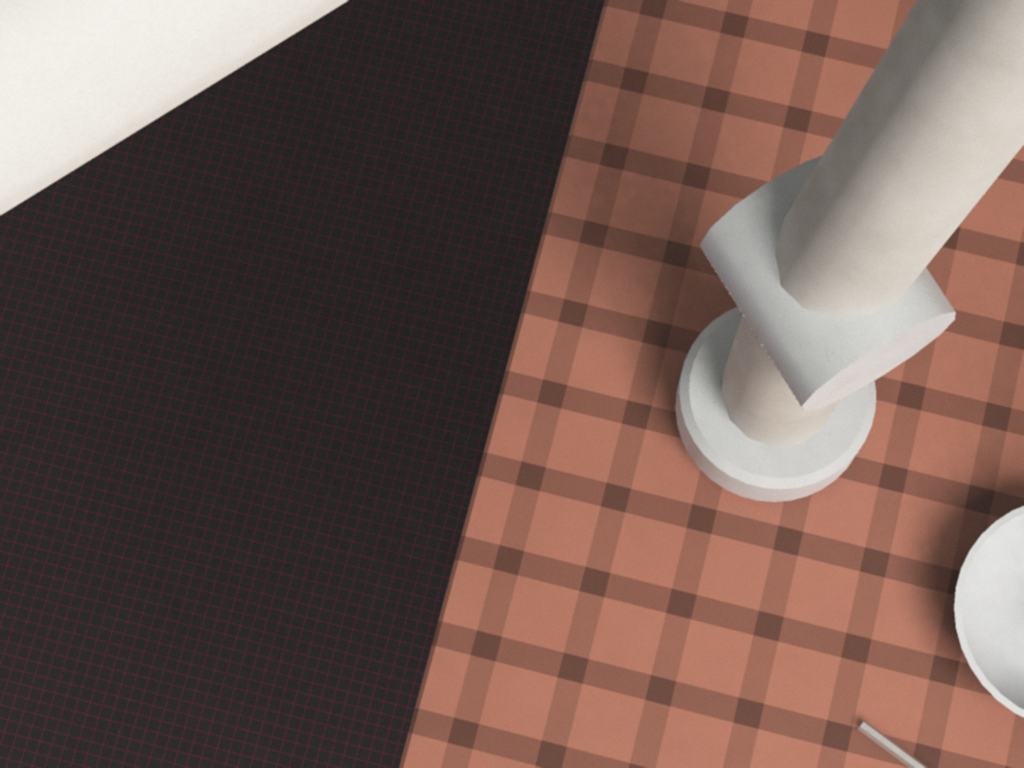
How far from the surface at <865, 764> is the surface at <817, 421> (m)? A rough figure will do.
0.16m
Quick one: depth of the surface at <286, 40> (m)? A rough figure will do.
2.01m
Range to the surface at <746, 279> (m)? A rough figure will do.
0.79m
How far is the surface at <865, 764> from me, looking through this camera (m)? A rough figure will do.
0.95m
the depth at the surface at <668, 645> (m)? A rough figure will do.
0.96m
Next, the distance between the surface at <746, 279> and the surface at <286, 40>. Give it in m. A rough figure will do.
1.29m
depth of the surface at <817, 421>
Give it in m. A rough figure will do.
0.92m
